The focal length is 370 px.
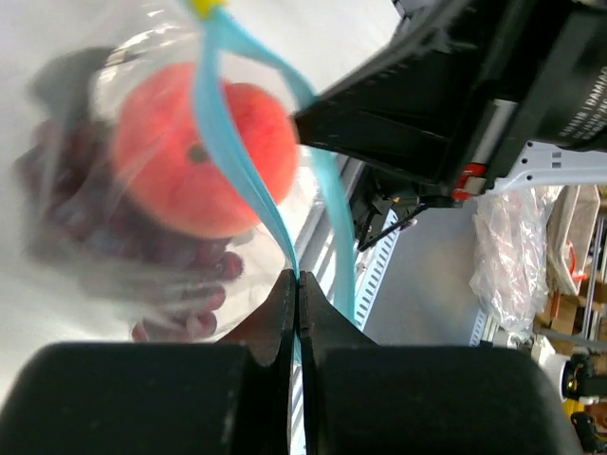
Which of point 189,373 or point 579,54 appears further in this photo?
point 579,54

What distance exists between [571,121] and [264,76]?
0.961ft

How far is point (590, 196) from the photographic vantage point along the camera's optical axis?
119.9 cm

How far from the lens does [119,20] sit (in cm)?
29.4

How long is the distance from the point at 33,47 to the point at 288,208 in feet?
0.848

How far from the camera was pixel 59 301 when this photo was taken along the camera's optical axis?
27.3 cm

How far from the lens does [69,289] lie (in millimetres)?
276

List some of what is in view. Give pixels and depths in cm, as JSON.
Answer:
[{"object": "zip-top bag", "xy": [143, 57], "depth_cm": 30.7}]

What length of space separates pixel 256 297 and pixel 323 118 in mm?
244

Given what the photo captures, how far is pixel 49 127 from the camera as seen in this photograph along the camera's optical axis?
266 mm

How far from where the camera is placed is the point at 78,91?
277 millimetres

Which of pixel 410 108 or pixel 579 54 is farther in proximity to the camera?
pixel 410 108

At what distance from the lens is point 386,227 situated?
49.4 cm

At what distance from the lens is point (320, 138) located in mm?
189

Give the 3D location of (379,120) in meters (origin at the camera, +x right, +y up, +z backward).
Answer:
(0.036, 0.052, -0.176)

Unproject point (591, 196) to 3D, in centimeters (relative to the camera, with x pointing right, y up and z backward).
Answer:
(94.0, 11.3, -120.0)

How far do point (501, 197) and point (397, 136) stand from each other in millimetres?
590

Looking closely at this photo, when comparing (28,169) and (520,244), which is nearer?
(28,169)
